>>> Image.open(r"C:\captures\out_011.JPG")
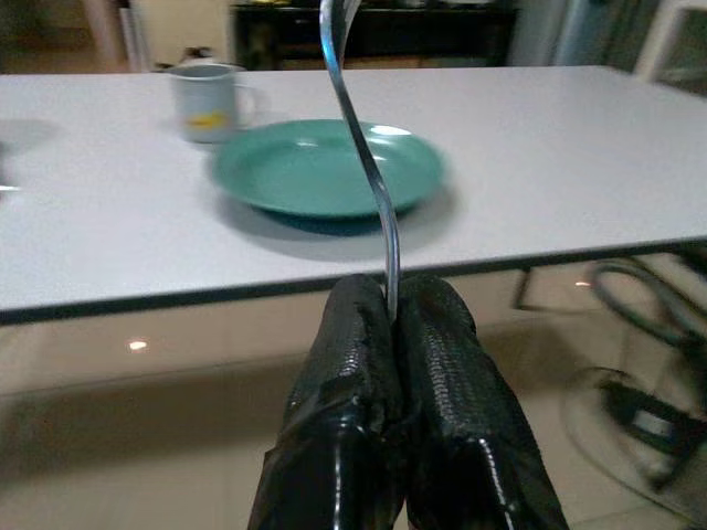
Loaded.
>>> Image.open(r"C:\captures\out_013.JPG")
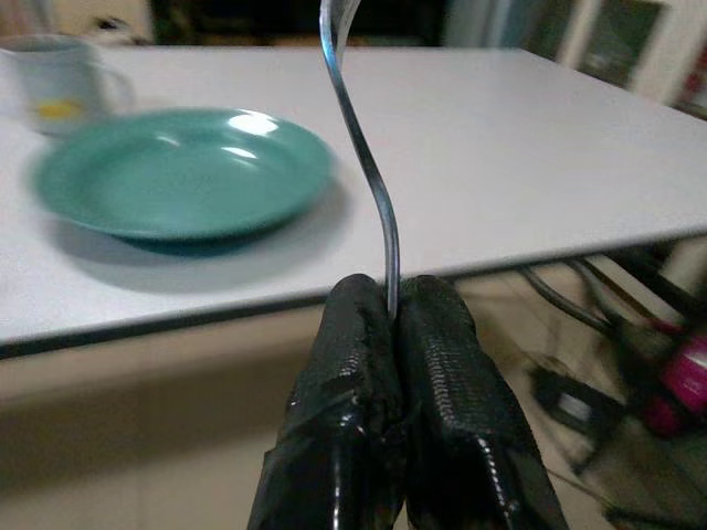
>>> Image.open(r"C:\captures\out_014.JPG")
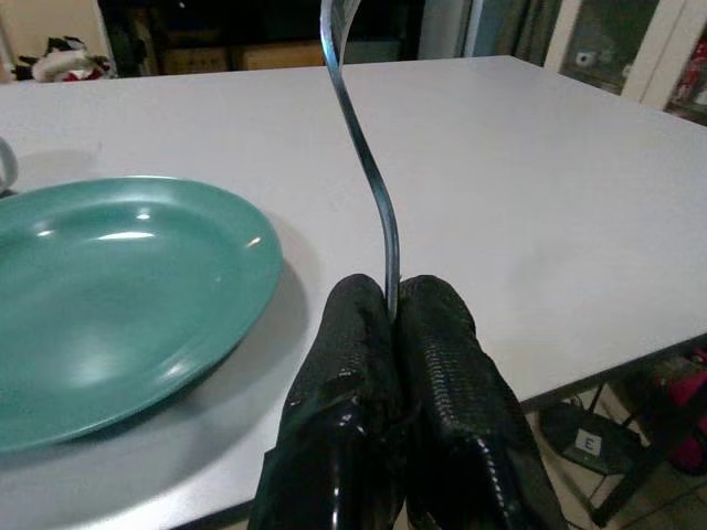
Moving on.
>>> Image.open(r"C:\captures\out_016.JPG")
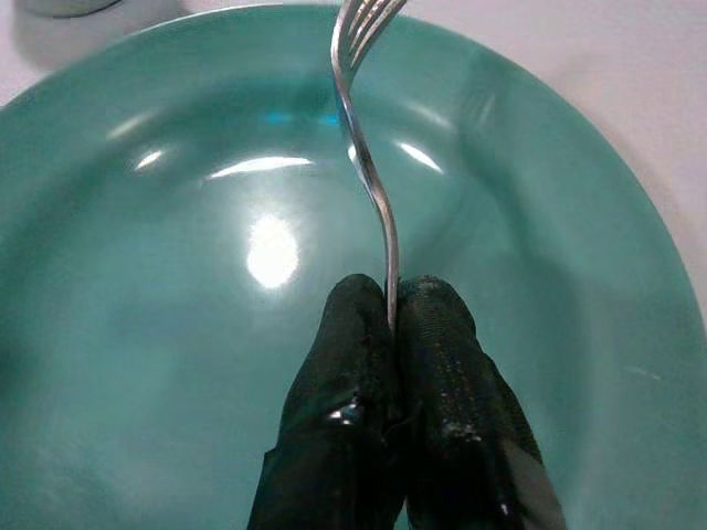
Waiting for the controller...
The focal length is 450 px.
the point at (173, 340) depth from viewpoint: 127 millimeters
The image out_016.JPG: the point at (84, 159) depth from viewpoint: 144 millimeters
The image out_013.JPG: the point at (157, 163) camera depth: 382 millimeters
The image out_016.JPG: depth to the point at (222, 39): 145 millimeters
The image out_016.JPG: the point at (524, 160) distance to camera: 134 millimeters
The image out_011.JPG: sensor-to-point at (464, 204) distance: 418 millimeters
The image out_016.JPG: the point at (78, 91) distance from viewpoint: 141 millimeters
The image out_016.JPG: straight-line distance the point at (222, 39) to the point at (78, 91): 48 millimeters
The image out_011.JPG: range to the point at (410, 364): 68 millimeters
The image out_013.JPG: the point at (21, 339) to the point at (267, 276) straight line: 138 millimeters
